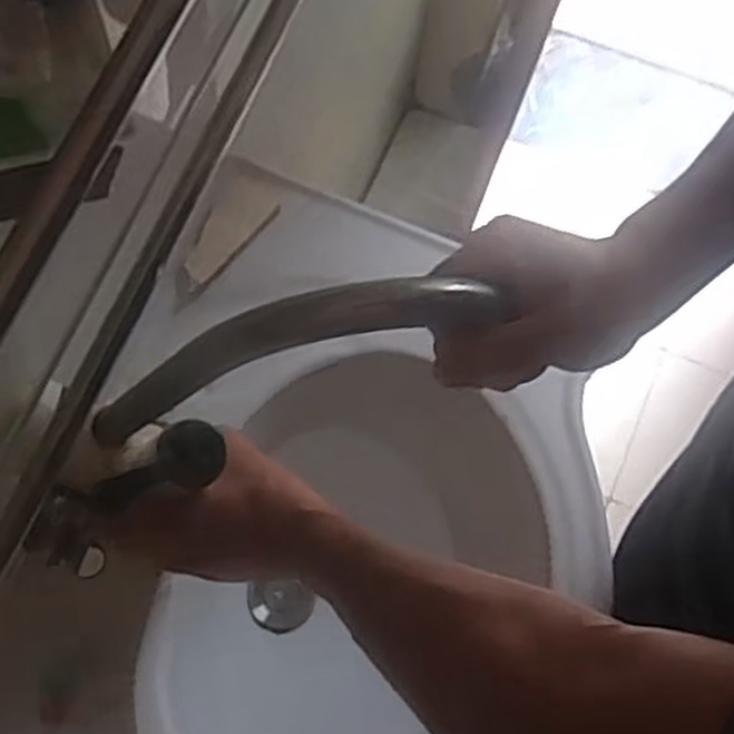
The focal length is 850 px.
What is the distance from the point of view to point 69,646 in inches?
22.17

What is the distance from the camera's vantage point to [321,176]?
168.9 centimetres

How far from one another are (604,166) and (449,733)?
5.291 feet

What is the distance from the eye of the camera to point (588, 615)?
356 millimetres

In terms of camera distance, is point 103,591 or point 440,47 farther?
point 440,47

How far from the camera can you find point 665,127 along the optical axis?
5.919 ft

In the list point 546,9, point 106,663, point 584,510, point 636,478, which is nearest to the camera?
point 106,663

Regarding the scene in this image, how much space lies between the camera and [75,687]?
0.553 metres

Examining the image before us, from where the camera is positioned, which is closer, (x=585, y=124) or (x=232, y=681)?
(x=232, y=681)

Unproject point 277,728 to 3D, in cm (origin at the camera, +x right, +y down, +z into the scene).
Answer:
(-7.2, 29.7, 65.0)

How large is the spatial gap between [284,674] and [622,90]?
4.662ft

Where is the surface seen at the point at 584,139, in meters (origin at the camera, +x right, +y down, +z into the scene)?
(0.401, -0.403, 1.793)

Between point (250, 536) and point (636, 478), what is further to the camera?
point (636, 478)

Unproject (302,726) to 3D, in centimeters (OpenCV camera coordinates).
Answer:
(-5.2, 29.7, 65.5)

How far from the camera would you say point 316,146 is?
163.7 centimetres

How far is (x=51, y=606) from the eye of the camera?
1.864 feet

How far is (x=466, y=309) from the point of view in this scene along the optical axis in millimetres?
391

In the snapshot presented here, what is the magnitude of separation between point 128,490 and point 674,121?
1.595 m

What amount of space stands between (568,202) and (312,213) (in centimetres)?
119.0

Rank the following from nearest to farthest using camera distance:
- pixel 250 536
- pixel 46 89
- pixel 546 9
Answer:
pixel 46 89 < pixel 250 536 < pixel 546 9

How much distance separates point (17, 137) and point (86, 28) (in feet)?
0.141

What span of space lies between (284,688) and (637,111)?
1.437m

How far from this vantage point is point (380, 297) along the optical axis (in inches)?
14.96
